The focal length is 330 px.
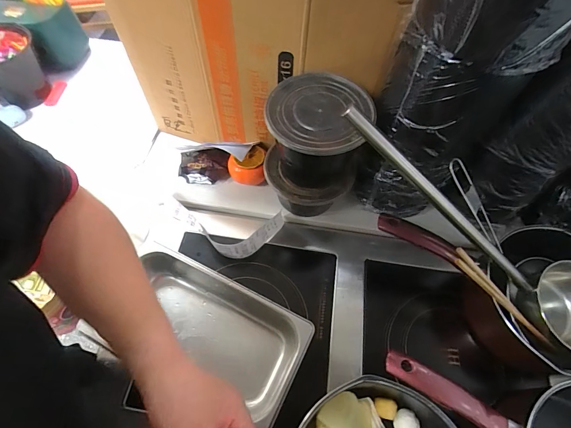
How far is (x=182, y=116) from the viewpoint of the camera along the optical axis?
0.696 metres

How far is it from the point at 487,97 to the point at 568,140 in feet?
0.515

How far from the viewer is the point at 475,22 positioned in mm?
335

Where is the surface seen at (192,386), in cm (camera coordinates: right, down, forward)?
(-8.4, 15.6, 29.4)

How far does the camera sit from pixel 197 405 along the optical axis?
0.938 feet

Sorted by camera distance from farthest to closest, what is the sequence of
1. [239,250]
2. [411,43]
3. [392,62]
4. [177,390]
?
[239,250] > [392,62] > [411,43] > [177,390]

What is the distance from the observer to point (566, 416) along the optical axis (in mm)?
508

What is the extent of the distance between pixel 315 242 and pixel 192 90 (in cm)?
40.5

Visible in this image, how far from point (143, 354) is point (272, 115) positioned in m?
0.362

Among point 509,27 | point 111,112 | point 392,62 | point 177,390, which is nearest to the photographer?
point 177,390

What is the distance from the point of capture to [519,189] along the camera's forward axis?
0.549 meters

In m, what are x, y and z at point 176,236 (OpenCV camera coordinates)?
(-0.227, 0.047, 0.675)

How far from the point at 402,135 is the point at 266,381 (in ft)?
1.435

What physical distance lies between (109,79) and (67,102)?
0.204m

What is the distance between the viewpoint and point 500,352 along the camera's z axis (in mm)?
583

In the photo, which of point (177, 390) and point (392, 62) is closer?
point (177, 390)

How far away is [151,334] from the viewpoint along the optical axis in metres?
0.309

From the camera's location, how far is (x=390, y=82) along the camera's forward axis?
480 millimetres

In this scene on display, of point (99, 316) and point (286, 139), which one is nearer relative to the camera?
point (99, 316)

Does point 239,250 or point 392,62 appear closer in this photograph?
point 392,62

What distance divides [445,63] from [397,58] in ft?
0.286

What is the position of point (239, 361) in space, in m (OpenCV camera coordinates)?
(-0.077, 0.246, 0.542)

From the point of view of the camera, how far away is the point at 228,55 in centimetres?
52.2
